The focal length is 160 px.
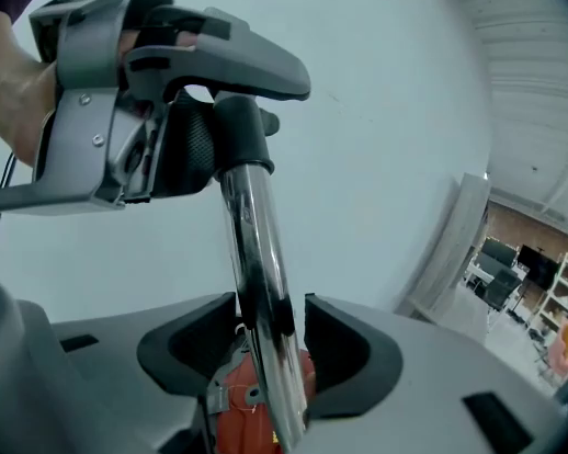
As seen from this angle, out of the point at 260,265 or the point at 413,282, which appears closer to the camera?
the point at 260,265

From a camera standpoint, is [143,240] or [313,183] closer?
[143,240]

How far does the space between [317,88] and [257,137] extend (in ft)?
0.805

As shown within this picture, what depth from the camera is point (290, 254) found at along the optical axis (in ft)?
1.176

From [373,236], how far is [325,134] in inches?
12.51

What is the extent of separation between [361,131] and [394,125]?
0.122 m

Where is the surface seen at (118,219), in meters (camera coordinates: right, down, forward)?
(-0.256, -0.004, 0.187)

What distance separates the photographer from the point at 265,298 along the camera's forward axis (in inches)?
3.92

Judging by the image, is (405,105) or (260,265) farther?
(405,105)

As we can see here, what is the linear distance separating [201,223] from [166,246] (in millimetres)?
75

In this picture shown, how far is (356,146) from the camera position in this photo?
0.313 metres

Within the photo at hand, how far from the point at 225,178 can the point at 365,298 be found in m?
0.687

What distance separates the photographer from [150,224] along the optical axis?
0.212 meters

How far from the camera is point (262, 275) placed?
0.325 ft

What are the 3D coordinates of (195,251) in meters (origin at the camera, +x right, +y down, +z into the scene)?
(-0.149, 0.044, 0.258)

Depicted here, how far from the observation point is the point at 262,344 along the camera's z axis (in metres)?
0.101

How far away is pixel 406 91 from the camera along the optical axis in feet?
0.975

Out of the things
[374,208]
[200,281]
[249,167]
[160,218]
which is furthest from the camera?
[374,208]

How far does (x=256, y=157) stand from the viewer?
3.79 inches

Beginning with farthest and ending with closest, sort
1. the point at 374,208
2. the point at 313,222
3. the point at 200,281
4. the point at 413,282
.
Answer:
the point at 413,282
the point at 374,208
the point at 313,222
the point at 200,281

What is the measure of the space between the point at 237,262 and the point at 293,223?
0.768ft

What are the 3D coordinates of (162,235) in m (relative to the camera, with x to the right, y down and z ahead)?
(-0.193, 0.017, 0.226)

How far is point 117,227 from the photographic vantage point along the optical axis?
190mm
